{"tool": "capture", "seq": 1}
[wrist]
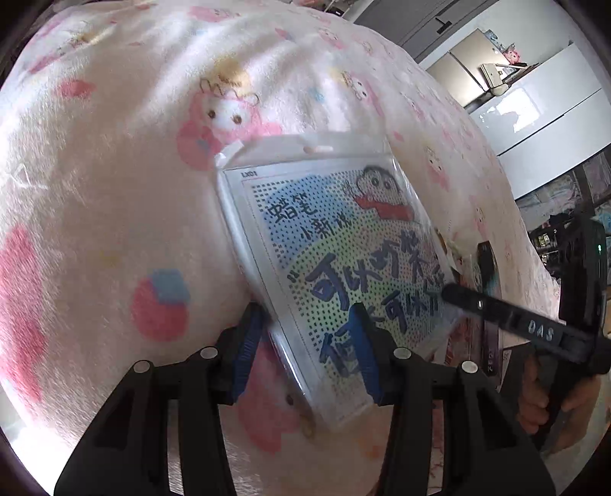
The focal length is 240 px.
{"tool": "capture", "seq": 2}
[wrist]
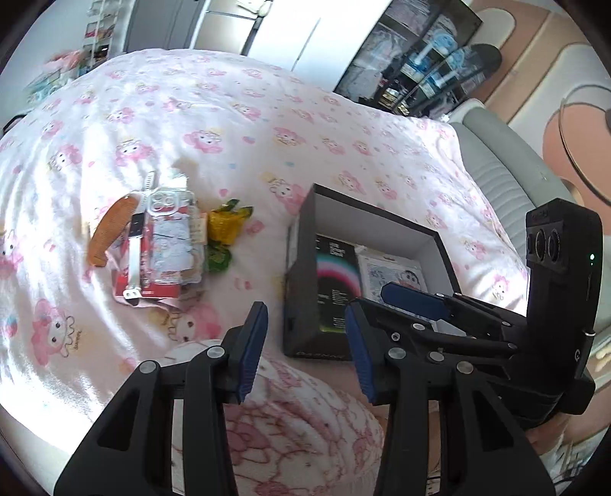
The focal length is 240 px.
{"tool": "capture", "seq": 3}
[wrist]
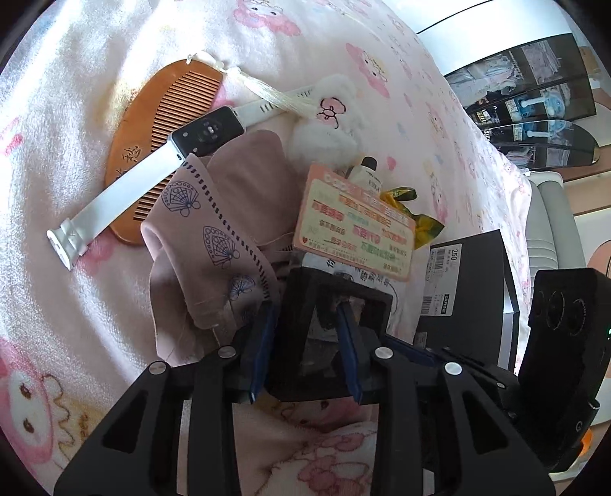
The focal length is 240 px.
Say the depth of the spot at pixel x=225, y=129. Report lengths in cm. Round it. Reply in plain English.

It's roughly 12 cm from the lens.

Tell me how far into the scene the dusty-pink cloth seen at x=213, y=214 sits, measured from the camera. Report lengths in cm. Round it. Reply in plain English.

I'd estimate 10 cm.

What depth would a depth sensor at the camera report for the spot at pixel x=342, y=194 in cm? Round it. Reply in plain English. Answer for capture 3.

Its depth is about 15 cm.

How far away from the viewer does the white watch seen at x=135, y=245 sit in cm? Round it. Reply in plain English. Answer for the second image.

Its depth is about 25 cm.

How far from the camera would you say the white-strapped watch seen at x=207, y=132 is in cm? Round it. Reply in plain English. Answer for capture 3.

The white-strapped watch seen at x=207, y=132 sits about 11 cm away.

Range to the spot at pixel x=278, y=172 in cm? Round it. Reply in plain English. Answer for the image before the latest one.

49 cm.

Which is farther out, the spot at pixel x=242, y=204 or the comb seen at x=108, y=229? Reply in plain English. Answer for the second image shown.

The spot at pixel x=242, y=204 sits farther back.

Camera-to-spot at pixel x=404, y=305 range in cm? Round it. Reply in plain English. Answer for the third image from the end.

I'd say 17 cm.

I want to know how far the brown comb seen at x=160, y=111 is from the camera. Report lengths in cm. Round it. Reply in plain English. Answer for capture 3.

Maybe 10 cm.

